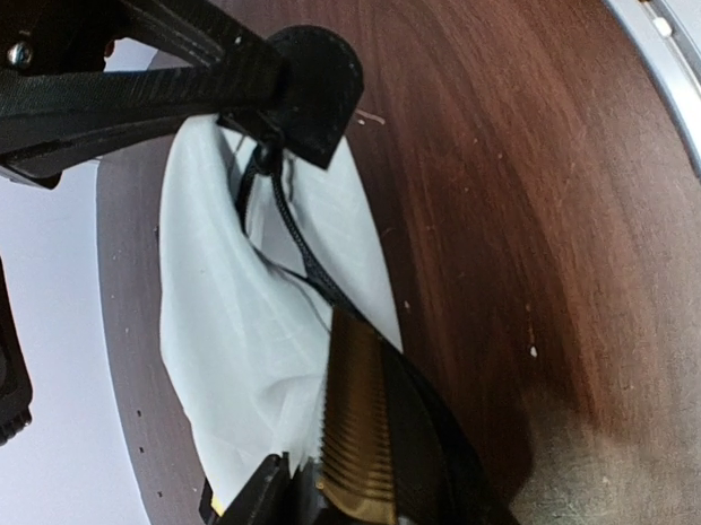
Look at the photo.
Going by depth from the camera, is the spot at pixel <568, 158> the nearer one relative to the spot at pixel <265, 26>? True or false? True
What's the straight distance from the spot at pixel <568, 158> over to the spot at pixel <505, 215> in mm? The distance separating the spot at pixel <568, 158> and the spot at pixel <505, 215> is roughly 31 mm.
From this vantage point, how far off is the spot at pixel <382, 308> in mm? Looking through the camera, the spot at pixel <382, 308> is about 101 mm away.
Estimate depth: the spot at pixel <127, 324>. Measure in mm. Relative to the camera, the spot at pixel <127, 324> sits at a depth of 430 mm.
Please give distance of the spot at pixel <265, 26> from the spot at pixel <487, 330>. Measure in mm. In the real scene, the spot at pixel <265, 26> and the spot at pixel <487, 330> are separated by 243 mm, point to point.
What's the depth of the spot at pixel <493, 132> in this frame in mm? Measured from the camera, the spot at pixel <493, 132> is 131 mm away.
